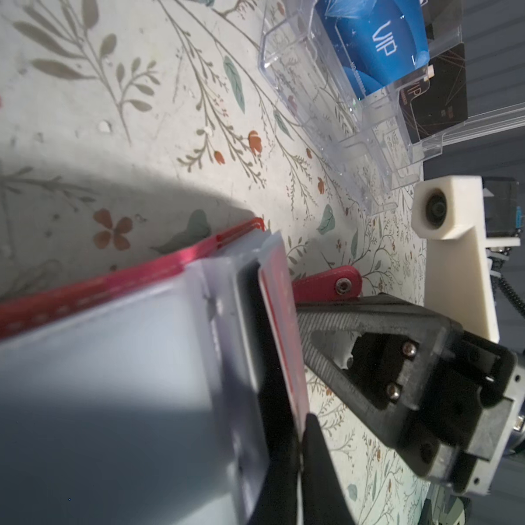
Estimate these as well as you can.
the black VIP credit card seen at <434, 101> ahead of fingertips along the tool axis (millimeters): 227
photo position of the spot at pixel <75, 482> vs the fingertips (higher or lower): lower
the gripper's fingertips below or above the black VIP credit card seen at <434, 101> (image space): below
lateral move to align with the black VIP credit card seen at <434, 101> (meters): 0.12 right
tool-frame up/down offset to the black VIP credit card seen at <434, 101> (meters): 0.09 up
